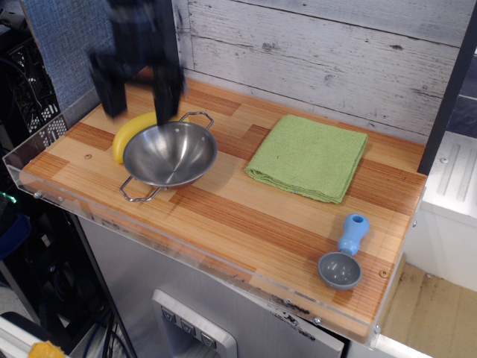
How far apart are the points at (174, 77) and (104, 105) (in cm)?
8.2
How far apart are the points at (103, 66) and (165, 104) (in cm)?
7.4
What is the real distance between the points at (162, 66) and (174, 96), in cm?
3.2
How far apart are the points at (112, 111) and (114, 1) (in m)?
0.11
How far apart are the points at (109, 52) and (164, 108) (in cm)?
7.7
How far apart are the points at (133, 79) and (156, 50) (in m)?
0.04
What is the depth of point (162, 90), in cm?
41.7
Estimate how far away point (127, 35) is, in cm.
40.1
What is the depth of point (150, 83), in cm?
42.9
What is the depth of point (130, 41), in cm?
40.3
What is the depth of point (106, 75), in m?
0.43
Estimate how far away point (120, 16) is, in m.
0.38
